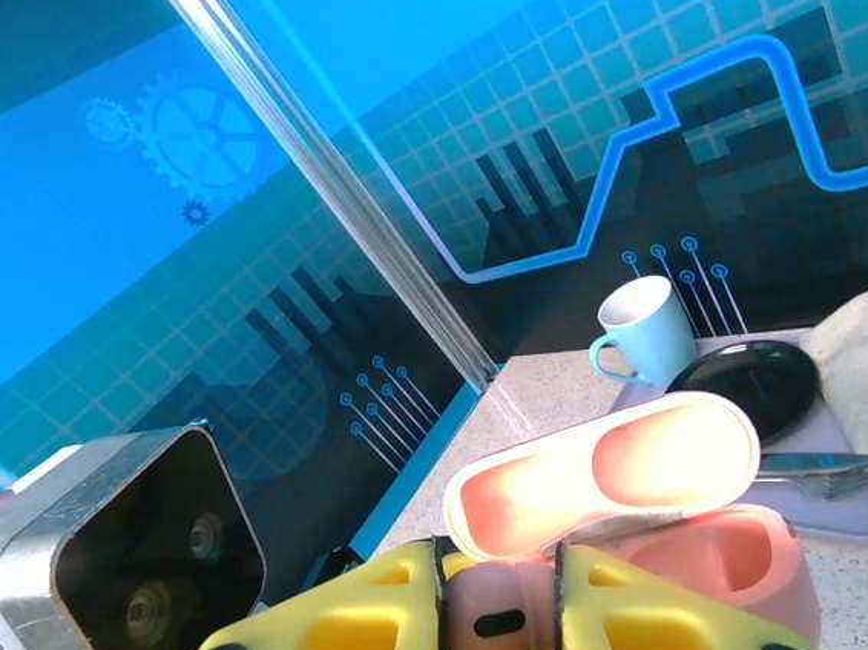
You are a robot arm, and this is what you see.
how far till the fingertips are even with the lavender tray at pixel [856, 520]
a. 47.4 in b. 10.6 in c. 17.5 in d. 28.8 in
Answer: b. 10.6 in
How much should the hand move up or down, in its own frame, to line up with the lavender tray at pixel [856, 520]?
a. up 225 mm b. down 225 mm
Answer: b. down 225 mm
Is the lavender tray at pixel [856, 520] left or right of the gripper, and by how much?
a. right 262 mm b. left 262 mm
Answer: a. right 262 mm
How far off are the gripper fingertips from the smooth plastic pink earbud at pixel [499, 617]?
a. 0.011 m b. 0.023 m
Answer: a. 0.011 m
